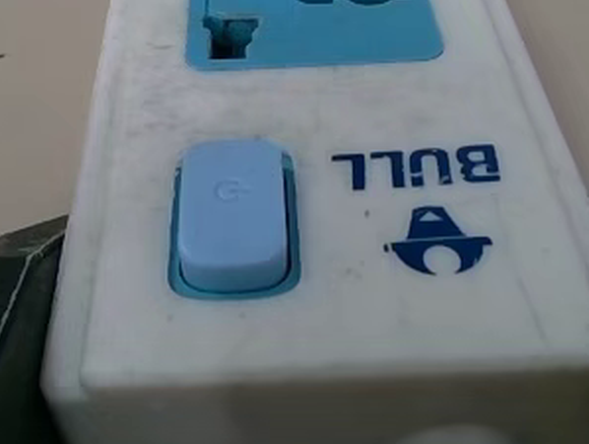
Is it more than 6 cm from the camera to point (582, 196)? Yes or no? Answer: Yes
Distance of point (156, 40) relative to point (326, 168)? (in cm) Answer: Approximately 3.2 cm
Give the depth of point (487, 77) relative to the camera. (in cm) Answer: Approximately 9.2 cm
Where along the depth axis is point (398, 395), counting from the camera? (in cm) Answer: Approximately 7.0 cm
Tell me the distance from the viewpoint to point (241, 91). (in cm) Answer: Approximately 9.0 cm
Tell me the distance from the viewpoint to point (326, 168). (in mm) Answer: Approximately 82 mm
